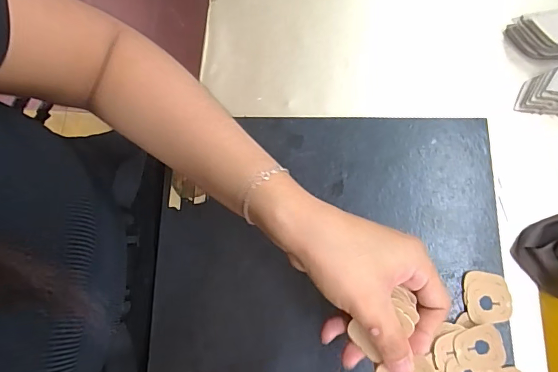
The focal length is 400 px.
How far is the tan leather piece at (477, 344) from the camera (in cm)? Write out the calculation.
Opposite edges: (453, 349), (505, 349)
Physical size ≈ 4.2 cm
Apparent size = 505 − 453 = 52 px
Distance = focal length × physical size ÷ apparent size = 400 × 4.2 ÷ 52 = 32.3 cm
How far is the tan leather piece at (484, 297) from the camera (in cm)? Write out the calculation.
Opposite edges: (482, 271), (482, 325)
Physical size ≈ 4.6 cm
Apparent size = 325 − 271 = 54 px
Distance = focal length × physical size ÷ apparent size = 400 × 4.6 ÷ 54 = 34.1 cm
